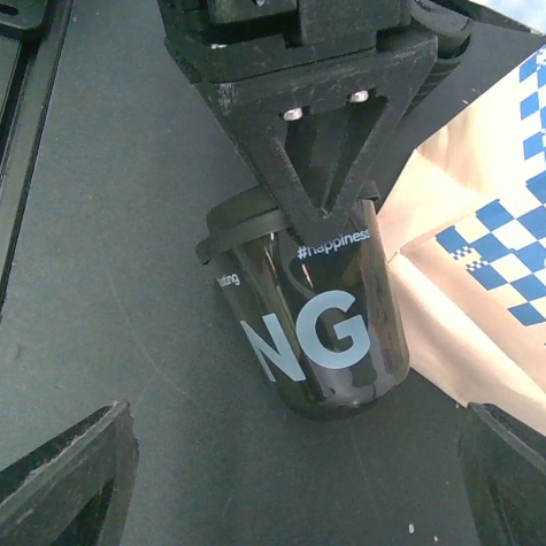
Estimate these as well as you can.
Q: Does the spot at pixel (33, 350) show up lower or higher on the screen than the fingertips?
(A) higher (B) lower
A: A
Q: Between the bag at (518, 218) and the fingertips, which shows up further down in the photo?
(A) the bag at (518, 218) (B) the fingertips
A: B
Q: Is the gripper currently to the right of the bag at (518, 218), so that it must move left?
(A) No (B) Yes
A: A
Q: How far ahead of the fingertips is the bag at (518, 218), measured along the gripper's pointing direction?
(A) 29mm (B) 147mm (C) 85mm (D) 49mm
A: C
